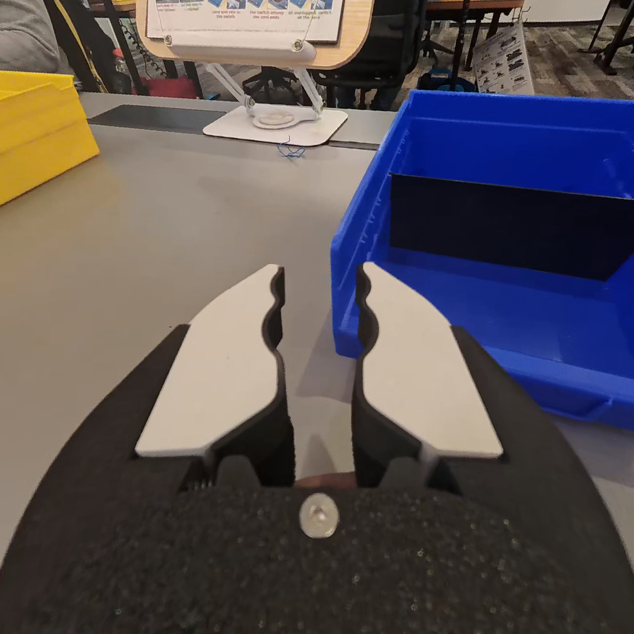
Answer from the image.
- Estimate the camera's range to the surface at x=503, y=328. (Unit: inches)
- 9.6 inches
- How far is the surface at x=272, y=485 to the surface at x=520, y=347 in inches?
- 7.5 inches
- If you stretched a string from the surface at x=510, y=241 straight to the surface at x=503, y=328, how long would it be in inches?
- 3.1 inches
- For the surface at x=388, y=82 and the surface at x=510, y=241, whose distance to the camera is larger?
- the surface at x=388, y=82
- Which one is more in the foreground, the surface at x=401, y=22 or the surface at x=532, y=56?
- the surface at x=401, y=22
- From the camera's point of view, which is nearer: the surface at x=520, y=347 or the surface at x=272, y=485?
- the surface at x=272, y=485
